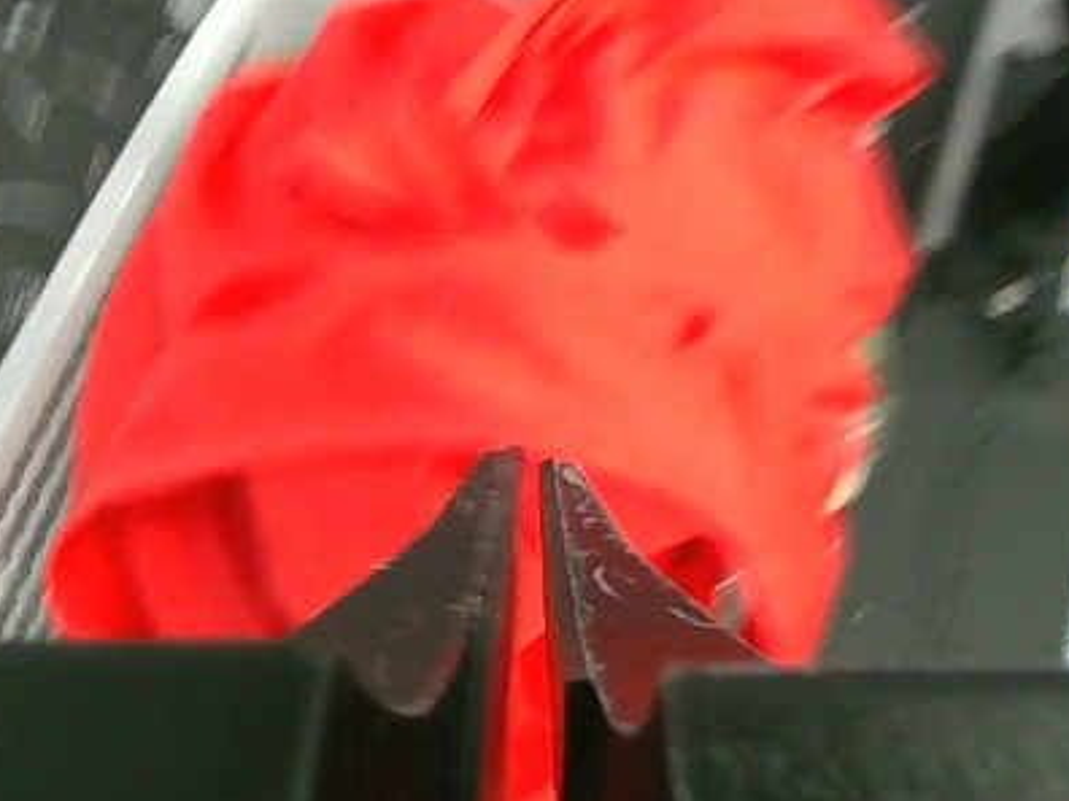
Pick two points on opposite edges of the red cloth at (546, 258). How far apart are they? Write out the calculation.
Real size ≈ 24.3 cm
Opposite edges: (139, 245), (908, 271)
Apparent size = sqrt((908 - 139)^2 + (271 - 245)^2) = 769 px
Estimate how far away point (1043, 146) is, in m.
0.53
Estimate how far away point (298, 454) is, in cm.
24.2
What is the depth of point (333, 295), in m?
0.25
